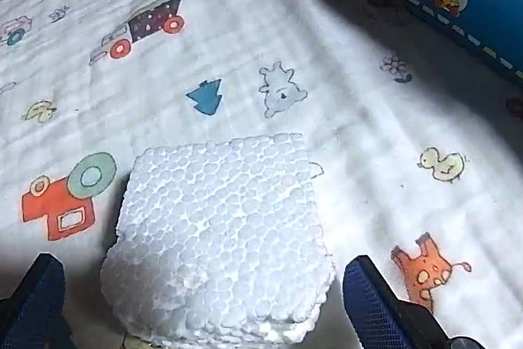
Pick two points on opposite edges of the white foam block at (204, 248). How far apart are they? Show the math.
Real size ≈ 6.2 cm
Edges: (104, 260), (323, 234)
Size in pixels = sqrt((323 - 104)^2 + (260 - 234)^2) = 221 px
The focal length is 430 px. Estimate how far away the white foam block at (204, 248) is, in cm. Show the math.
Distance from the camera = focal length * real size / size in pixels = 430 * 6.2 / 221 = 12.1 cm
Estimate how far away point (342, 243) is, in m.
0.131
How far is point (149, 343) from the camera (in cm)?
12.6
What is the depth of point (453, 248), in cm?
11.9
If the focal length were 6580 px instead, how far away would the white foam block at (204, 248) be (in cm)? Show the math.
Distance from the camera = focal length * real size / size in pixels = 6580 * 6.2 / 221 = 184.6 cm
